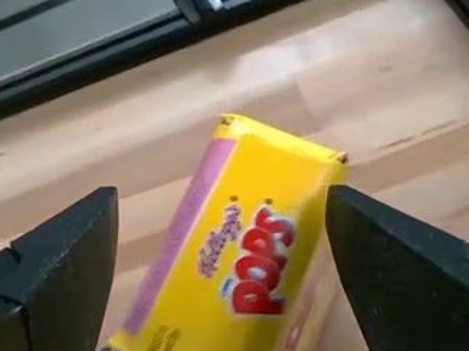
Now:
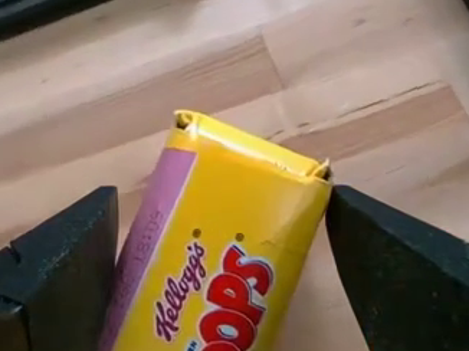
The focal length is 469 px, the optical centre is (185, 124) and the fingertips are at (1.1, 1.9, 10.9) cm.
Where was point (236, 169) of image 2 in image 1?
[269, 151]
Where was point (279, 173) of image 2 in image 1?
[304, 156]
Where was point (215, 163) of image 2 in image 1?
[251, 147]
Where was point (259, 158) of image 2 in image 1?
[288, 147]
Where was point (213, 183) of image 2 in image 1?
[249, 162]
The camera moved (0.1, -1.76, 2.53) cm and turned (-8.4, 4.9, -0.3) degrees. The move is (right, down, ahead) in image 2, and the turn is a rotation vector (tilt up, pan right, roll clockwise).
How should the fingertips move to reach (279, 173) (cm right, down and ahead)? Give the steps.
Match in image 1: (304, 156)
Lens distortion: small
Corrected for the turn = (304, 156) rotated by (8.4, -4.9, 0.3) degrees = (262, 88)
Disparity in y = 88 - 173 = -85 px
Pixels from centre = 88 - 124 = -36 px
Depth = (focal length × move down - pixels from centre × move ahead) / disparity = (469 × (-1.76) - (-36) × 2.53) / (-85) = (-825.44 - (-91.08)) / (-85) = -734.36 / (-85) = 8.6 cm
Right of the camera = (x - centre x) × depth / focal length = (279 - 185) × 8.6 / 469 = 1.7 cm
Down from the camera = (y - centre y) × depth / focal length = (173 - 124) × 8.6 / 469 = 0.9 cm
Offset = (right, down, depth) - fingertips = (1.7, 0.9, 8.6) - (1.1, 1.9, 10.9) = (0.6, -1.0, -2.3) cm
Between the fingers? maybe
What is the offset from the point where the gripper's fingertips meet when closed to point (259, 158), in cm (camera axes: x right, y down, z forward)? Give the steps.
Match in image 1: (288, 147)
Lens distortion: small
Corrected for the turn = (288, 147) rotated by (8.4, -4.9, 0.3) degrees = (247, 79)
Disparity in y = 79 - 158 = -79 px
Pixels from centre = 79 - 124 = -45 px
Depth = (focal length × move down - pixels from centre × move ahead) / disparity = (469 × (-1.76) - (-45) × 2.53) / (-79) = (-825.44 - (-113.85)) / (-79) = -711.59 / (-79) = 9.0 cm
Right of the camera = (x - centre x) × depth / focal length = (259 - 185) × 9.0 / 469 = 1.4 cm
Down from the camera = (y - centre y) × depth / focal length = (158 - 124) × 9.0 / 469 = 0.7 cm
Offset = (right, down, depth) - fingertips = (1.4, 0.7, 9.0) - (1.1, 1.9, 10.9) = (0.3, -1.2, -1.9) cm
Between the fingers? maybe
